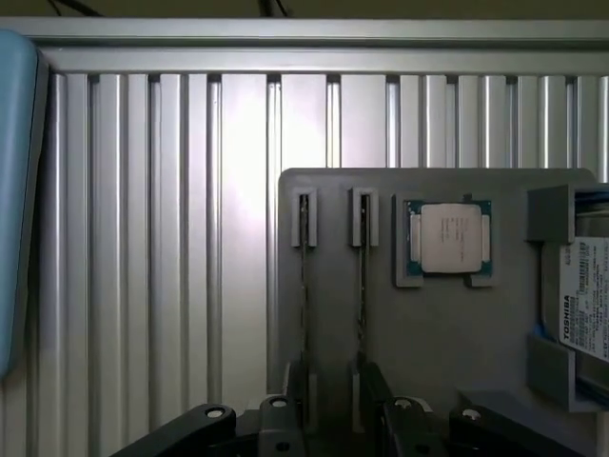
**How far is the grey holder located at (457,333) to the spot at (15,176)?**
28.4 cm

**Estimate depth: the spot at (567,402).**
20.4 cm

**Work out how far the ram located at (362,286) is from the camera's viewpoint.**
23.6 cm

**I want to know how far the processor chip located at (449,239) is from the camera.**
22.8 cm

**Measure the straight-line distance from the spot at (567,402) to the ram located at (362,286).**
12.8 cm

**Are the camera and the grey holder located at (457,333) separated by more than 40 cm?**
no

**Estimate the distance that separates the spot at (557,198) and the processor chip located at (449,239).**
6.3 cm

